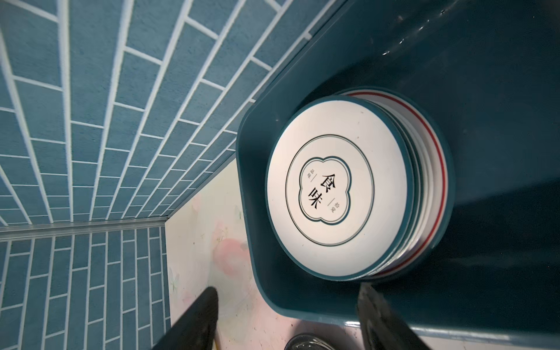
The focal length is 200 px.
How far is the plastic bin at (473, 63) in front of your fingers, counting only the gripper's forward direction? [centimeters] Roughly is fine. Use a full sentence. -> Counting only the direction the gripper points, the plastic bin at (473, 63) is ahead of the jaw tips by 13 centimeters.
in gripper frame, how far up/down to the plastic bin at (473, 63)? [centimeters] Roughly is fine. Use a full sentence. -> The TCP, moving up or down in the gripper frame to center on the plastic bin at (473, 63), needs to go 10 centimeters up.
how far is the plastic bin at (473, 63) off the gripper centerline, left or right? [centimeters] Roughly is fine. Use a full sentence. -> Measured sideways from the fingers, the position of the plastic bin at (473, 63) is 17 centimeters right.
